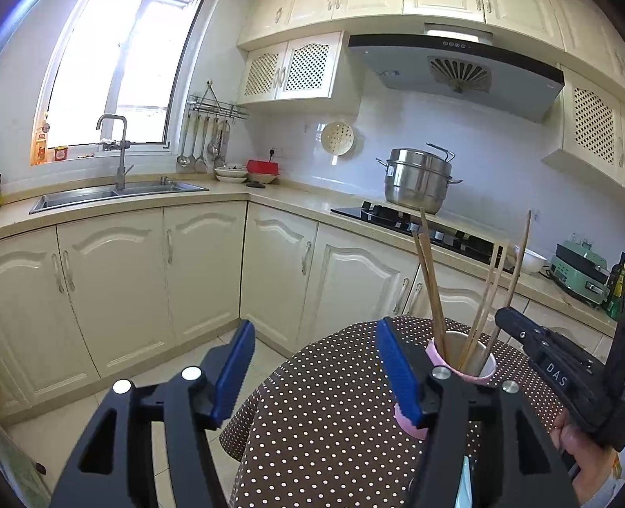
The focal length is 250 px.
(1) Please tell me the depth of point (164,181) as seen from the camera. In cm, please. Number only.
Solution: 115.0
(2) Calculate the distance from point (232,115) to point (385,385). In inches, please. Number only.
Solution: 67.5
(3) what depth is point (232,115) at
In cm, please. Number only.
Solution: 143.9
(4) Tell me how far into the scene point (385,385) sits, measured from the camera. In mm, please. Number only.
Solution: 303
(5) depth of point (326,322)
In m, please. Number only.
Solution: 1.049
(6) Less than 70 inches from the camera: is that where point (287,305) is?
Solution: yes
